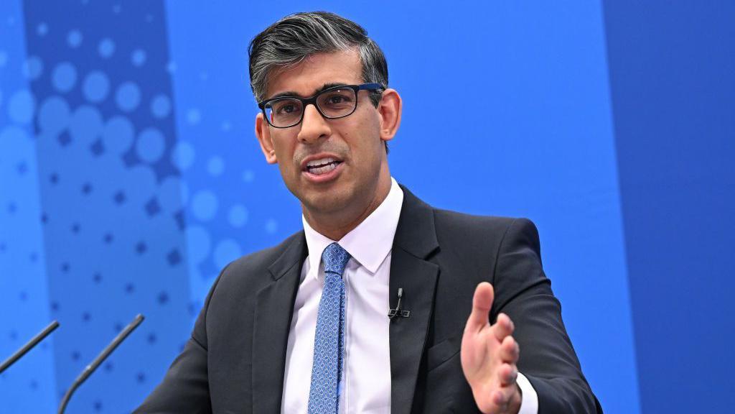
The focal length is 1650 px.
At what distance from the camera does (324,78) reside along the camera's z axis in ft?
12.6

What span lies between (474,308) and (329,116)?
111 cm

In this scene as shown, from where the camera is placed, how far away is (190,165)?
20.0ft

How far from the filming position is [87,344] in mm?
6348

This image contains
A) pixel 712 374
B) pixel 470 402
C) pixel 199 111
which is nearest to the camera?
pixel 470 402

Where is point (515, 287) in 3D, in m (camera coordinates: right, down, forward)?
(0.32, 0.17, 3.56)

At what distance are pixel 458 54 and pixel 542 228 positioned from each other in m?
0.65

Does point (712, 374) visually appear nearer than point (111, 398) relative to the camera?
Yes

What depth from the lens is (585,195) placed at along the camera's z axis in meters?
5.18

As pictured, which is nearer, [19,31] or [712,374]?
[712,374]

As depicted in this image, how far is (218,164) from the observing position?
6027 millimetres

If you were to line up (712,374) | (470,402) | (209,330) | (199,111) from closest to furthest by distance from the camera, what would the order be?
(470,402) < (209,330) < (712,374) < (199,111)

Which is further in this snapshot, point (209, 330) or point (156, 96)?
point (156, 96)

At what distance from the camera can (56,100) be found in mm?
6504

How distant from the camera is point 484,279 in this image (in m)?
3.65

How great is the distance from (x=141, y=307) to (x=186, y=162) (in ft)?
1.92

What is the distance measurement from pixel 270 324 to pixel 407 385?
558 millimetres

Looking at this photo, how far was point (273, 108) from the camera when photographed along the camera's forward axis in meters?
3.95

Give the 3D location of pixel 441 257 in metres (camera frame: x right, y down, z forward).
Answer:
(0.17, 0.12, 3.80)

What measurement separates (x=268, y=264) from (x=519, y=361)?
3.48ft

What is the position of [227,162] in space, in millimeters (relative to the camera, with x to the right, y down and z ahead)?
(-509, -160, 6004)

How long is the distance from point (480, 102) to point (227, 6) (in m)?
1.15

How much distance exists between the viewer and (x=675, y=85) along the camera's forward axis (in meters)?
4.98
